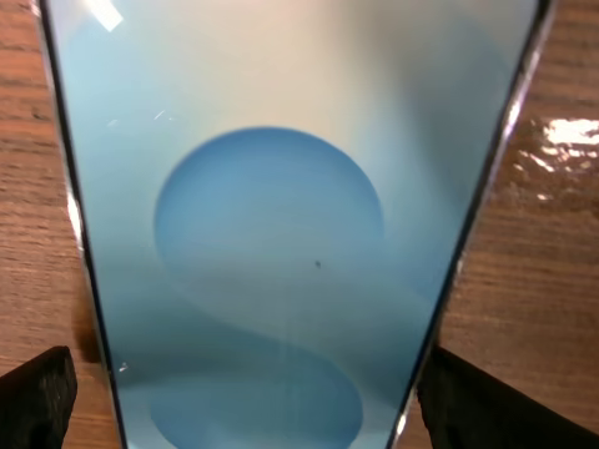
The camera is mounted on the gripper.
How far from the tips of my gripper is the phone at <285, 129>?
Roughly 5.7 cm.
